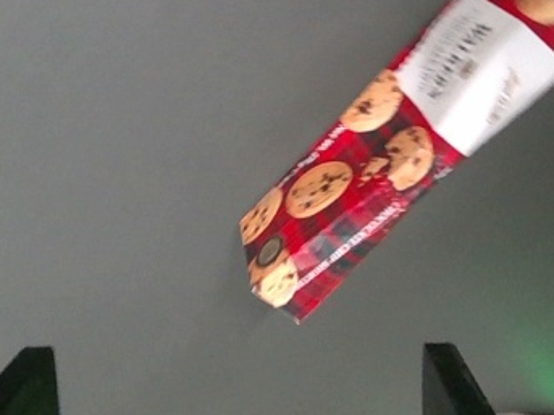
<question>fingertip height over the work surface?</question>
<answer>Approximately 25.9 centimetres</answer>
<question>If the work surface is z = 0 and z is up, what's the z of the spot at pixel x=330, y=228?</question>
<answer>Approximately 8.6 centimetres</answer>
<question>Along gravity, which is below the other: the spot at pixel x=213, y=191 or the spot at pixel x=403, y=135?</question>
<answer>The spot at pixel x=213, y=191</answer>
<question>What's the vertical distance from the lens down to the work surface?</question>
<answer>Approximately 39.1 centimetres</answer>
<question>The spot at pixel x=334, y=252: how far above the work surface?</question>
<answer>Approximately 9.3 centimetres</answer>
